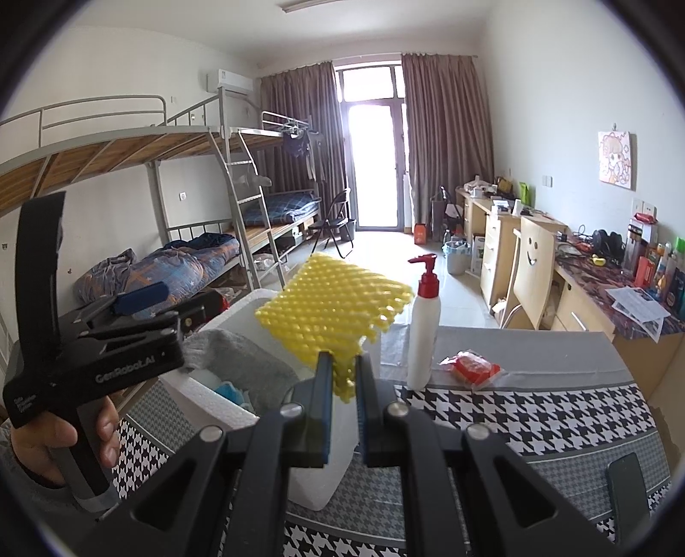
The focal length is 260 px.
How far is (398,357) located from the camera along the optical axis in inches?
17.05

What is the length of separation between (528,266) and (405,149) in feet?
9.824

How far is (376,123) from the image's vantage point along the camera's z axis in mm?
3200

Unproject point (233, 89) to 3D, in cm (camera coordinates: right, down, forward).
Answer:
(-146.1, -269.2, 249.6)

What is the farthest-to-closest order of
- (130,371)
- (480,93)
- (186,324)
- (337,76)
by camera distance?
(337,76) > (480,93) > (186,324) > (130,371)

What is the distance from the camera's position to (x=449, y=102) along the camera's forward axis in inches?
104.42

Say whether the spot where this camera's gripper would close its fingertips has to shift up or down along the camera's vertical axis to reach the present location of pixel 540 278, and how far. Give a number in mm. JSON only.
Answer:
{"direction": "up", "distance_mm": 91}

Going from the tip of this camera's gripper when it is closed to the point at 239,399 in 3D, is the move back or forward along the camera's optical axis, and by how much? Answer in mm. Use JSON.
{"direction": "forward", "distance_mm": 112}

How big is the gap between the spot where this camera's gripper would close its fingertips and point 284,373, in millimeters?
176

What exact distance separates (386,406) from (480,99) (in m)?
4.033

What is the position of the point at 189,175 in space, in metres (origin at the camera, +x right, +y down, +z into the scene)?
(-1.726, -1.298, 2.352)

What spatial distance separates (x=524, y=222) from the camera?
0.991m

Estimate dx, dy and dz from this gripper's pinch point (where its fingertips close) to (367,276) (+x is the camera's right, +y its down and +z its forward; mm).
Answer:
(13, -46, 25)

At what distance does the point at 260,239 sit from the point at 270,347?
2135 millimetres

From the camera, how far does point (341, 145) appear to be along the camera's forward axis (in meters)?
3.299

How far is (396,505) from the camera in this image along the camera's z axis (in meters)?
0.209

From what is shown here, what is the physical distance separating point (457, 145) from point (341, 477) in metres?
3.798

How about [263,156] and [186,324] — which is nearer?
[186,324]

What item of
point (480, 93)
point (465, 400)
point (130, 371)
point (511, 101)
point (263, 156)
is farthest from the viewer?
point (263, 156)

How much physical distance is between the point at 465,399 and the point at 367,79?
13.618 feet

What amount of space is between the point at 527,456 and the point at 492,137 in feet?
12.491

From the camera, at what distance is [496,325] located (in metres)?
1.657

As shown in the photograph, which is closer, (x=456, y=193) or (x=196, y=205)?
(x=196, y=205)

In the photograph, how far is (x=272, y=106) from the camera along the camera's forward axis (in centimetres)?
322.3

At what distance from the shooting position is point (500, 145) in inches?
96.76

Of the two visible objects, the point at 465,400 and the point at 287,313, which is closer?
the point at 287,313

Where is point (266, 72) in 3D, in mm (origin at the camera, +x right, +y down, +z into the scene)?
(-1200, -3417, 2881)
